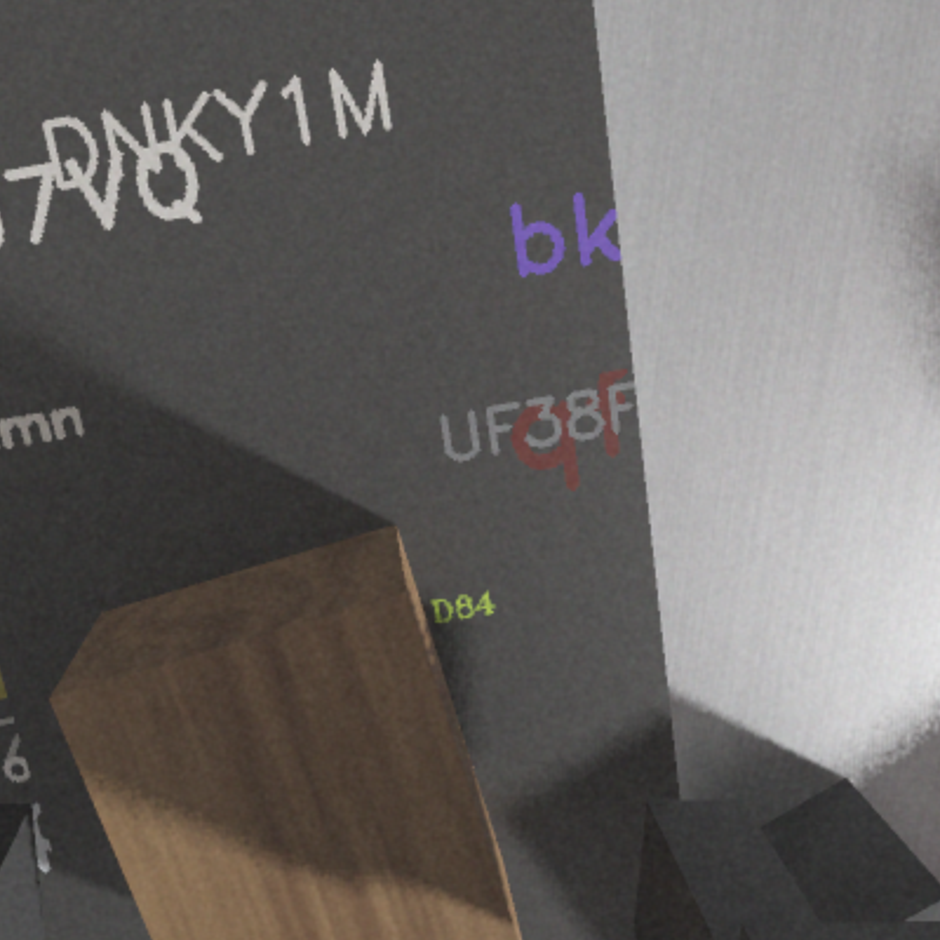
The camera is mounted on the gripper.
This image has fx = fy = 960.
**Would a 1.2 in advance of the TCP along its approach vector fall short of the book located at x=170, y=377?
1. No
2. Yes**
1

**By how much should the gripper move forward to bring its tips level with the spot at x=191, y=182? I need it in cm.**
1.8 cm

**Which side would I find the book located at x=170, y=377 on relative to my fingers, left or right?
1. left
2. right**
1

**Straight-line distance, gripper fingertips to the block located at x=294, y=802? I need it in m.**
0.017 m

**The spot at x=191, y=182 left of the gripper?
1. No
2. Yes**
2

